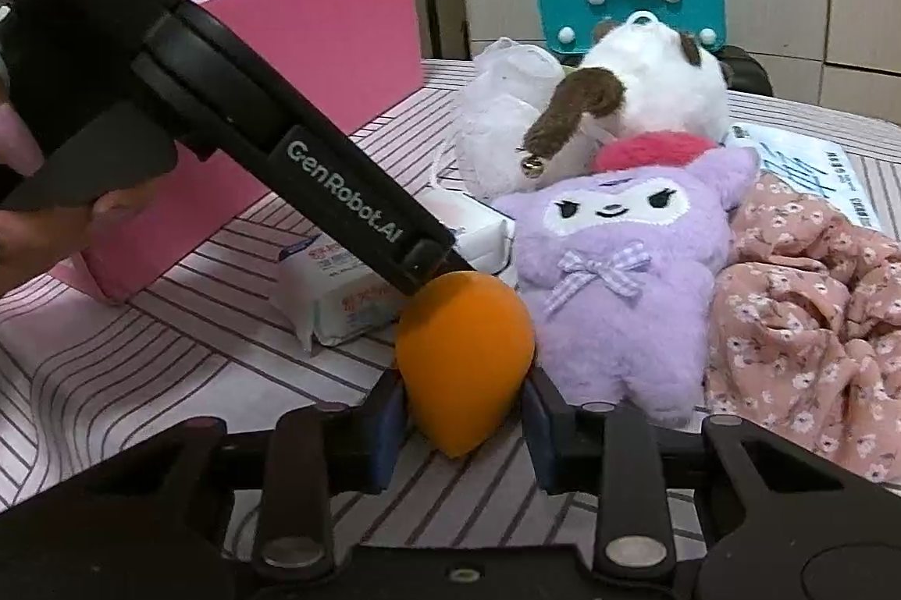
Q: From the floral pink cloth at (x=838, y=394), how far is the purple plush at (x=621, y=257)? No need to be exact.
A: Around 7 cm
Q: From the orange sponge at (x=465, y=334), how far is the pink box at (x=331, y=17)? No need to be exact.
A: Around 24 cm
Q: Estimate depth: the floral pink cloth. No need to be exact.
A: Around 12 cm
